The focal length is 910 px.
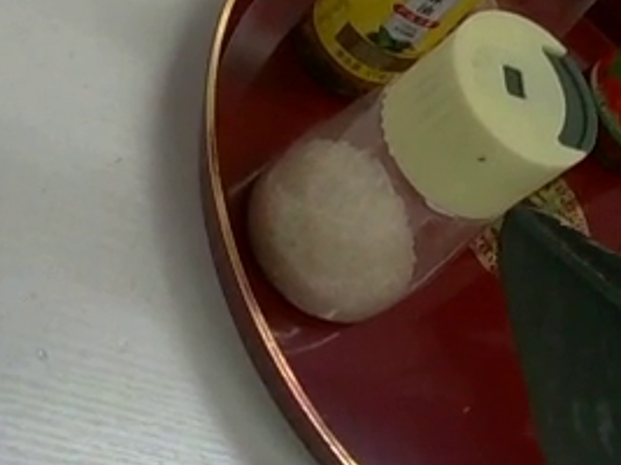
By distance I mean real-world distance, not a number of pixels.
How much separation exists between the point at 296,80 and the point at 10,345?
146 millimetres

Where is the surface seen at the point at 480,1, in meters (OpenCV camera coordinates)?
(0.063, -0.086, 0.331)

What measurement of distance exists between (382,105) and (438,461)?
12.4cm

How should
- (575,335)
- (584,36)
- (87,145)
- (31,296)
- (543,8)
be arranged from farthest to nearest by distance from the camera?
(584,36), (543,8), (87,145), (31,296), (575,335)

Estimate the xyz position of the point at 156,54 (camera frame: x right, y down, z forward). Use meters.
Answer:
(-0.055, -0.063, 0.316)

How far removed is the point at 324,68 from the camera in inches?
13.17

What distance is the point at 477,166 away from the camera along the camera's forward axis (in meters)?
0.228

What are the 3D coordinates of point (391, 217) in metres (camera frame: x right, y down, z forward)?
(0.023, -0.005, 0.257)

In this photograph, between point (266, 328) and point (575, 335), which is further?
point (266, 328)

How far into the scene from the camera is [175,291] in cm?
28.5

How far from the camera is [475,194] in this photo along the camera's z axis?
236mm

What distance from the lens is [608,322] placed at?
4.08 inches

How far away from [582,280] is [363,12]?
0.702 feet

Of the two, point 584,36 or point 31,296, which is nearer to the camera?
point 31,296

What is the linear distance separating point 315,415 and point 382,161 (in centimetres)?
7.5

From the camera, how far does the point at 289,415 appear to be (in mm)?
279

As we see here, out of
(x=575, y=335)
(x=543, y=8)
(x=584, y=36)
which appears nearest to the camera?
(x=575, y=335)

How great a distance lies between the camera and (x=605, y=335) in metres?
0.105

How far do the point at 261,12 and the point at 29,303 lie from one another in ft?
0.476

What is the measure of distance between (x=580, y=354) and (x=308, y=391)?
18.2 centimetres

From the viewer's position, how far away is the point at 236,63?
0.325 meters

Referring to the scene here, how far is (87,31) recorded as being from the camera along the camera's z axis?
30.4 centimetres
